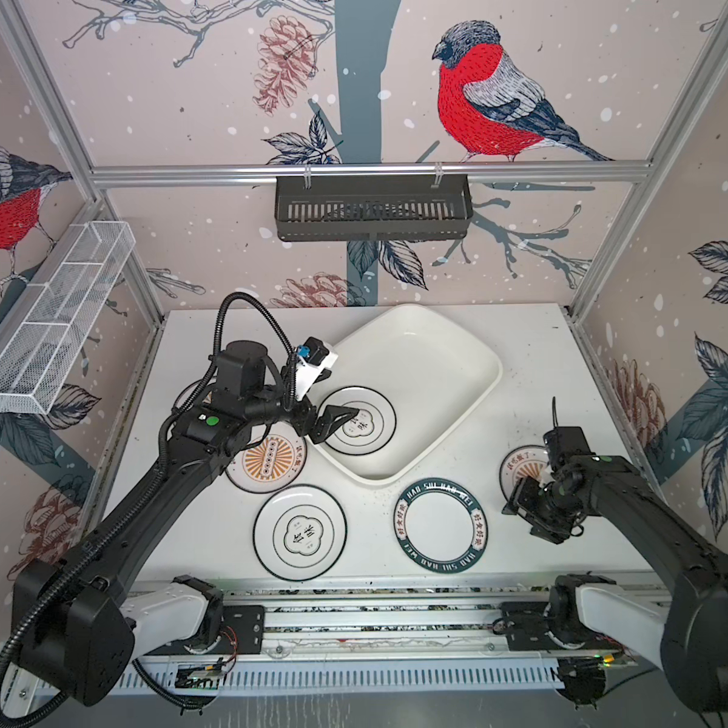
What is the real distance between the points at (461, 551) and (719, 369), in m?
0.56
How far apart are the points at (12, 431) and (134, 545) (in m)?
0.48
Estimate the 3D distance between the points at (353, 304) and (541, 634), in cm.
85.8
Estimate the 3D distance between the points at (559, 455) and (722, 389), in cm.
33.3
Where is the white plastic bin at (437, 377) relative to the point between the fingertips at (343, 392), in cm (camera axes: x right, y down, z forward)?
23.3, -0.3, 34.8
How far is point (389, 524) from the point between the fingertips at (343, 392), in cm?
30.6
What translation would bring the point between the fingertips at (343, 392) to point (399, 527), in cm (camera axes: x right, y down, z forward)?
10.9, 27.1, 10.3
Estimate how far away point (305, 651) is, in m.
0.73
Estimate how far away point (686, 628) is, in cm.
42.2
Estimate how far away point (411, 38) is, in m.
0.79
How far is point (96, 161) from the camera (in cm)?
94.0
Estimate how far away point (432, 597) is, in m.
0.81
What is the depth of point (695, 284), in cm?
81.9
